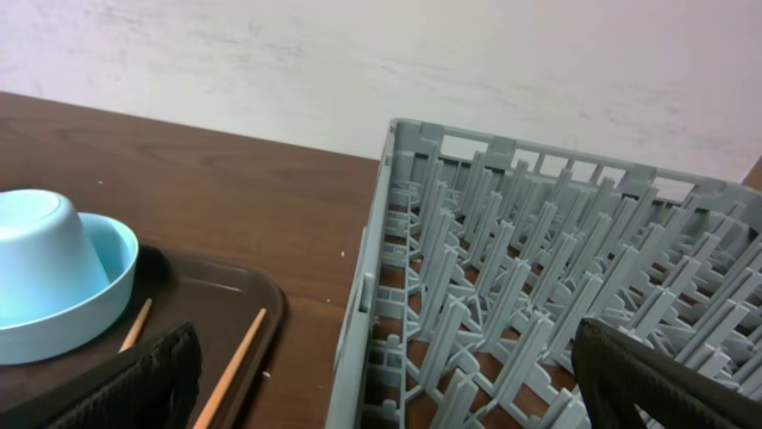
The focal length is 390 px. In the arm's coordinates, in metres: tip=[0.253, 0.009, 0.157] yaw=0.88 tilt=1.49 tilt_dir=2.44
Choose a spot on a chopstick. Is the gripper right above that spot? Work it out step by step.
Chopstick: at (220, 389)
Going straight down, the gripper lands: below the image
Gap right in the image ≈ -0.079 m
Gap up in the image ≈ 0.094 m
Image right, in the arm's axes = (cos(yaw), sin(yaw)) = (cos(0.88), sin(0.88)) = (0.637, 0.771)
Image up, in the arm's axes = (-sin(yaw), cos(yaw)) = (-0.771, 0.637)
Move = gap right · image right + gap up · image up = -0.079 · (0.637, 0.771) + 0.094 · (-0.771, 0.637) = (-0.123, -0.001) m
Target = tip + move = (0.253, 0.009) + (-0.123, -0.001) = (0.130, 0.008) m
Length of the move = √((-0.123)² + (-0.001)²) = 0.123 m
Lined up (within 0.02 m)? 0.123 ≥ 0.02, so no
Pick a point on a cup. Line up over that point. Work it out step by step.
Cup: at (51, 268)
Going straight down, the gripper lands: below the image
Gap right in the image ≈ -0.188 m
Gap up in the image ≈ 0.122 m
Image right, in the arm's axes = (cos(yaw), sin(yaw)) = (cos(0.88), sin(0.88)) = (0.637, 0.771)
Image up, in the arm's axes = (-sin(yaw), cos(yaw)) = (-0.771, 0.637)
Move = gap right · image right + gap up · image up = -0.188 · (0.637, 0.771) + 0.122 · (-0.771, 0.637) = (-0.214, -0.067) m
Target = tip + move = (0.253, 0.009) + (-0.214, -0.067) = (0.039, -0.058) m
Length of the move = √((-0.214)² + (-0.067)²) = 0.224 m
Lined up before moving (within 0.02 m)? 0.224 ≥ 0.02, so no
